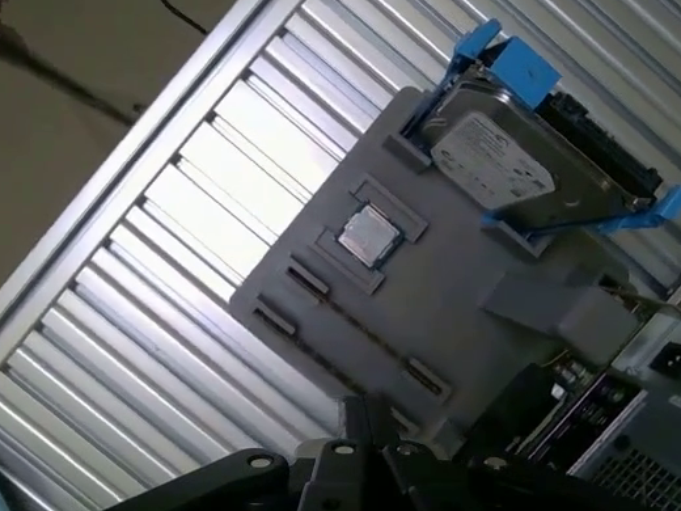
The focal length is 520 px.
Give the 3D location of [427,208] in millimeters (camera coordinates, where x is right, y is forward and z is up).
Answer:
(61, 370, 33)

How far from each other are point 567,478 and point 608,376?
30.7 cm

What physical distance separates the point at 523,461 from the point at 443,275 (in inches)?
10.40

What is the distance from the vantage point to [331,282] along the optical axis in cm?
36.6

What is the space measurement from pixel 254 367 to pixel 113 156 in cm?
18.2

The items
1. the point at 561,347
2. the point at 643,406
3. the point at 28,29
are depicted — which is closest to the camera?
the point at 643,406

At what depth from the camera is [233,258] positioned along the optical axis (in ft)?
1.222

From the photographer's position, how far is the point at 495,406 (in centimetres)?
34.4

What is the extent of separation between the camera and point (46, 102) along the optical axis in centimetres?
111.9

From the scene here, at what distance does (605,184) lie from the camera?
0.230 meters

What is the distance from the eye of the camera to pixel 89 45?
1.116 m

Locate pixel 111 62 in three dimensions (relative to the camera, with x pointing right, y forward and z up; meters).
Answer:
(-0.498, 1.120, 0.421)

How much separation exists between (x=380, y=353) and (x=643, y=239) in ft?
0.697

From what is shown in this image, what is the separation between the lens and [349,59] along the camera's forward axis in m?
0.374

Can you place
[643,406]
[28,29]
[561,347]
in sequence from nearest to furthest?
1. [643,406]
2. [561,347]
3. [28,29]

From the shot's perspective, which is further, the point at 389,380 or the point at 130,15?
the point at 130,15

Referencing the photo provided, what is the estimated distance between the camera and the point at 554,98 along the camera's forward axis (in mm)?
227

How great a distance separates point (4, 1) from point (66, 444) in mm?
1137

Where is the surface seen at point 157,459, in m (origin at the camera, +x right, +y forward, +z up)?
(-0.135, 0.374, -0.151)

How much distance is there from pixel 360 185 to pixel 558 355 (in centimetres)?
17.6

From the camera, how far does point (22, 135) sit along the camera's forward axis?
1121mm

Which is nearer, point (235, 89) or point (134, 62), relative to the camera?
point (235, 89)
